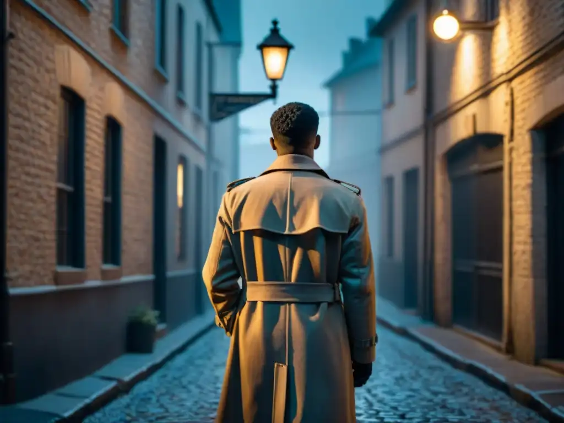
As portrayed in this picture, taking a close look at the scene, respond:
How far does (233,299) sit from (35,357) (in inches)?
163

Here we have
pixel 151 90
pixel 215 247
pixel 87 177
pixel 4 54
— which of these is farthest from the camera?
pixel 151 90

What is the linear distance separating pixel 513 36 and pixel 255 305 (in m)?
7.79

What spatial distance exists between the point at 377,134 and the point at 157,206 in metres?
21.7

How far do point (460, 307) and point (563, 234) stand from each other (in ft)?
14.5

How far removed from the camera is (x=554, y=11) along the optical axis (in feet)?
29.0

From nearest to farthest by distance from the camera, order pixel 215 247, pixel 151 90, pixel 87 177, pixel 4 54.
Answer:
pixel 215 247 → pixel 4 54 → pixel 87 177 → pixel 151 90

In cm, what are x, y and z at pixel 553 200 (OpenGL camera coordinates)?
(312, 12, -948)

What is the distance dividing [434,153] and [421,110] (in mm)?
1400

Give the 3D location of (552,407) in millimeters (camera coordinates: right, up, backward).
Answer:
(2198, -1598, -6719)

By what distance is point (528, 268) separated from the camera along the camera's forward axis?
9.63 m

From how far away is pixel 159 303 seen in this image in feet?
44.6

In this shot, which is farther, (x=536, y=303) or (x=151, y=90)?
(x=151, y=90)

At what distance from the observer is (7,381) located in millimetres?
6586

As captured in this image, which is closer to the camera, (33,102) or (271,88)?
(33,102)

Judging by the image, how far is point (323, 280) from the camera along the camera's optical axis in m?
3.50

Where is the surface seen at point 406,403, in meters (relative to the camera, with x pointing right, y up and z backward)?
(1.14, -1.77, -7.61)

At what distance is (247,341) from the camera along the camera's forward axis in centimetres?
353

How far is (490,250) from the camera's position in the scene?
38.4ft

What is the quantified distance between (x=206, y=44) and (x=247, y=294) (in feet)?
50.1

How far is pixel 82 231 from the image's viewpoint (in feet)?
28.8

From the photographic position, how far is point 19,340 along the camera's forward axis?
6812mm

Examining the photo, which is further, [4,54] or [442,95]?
[442,95]
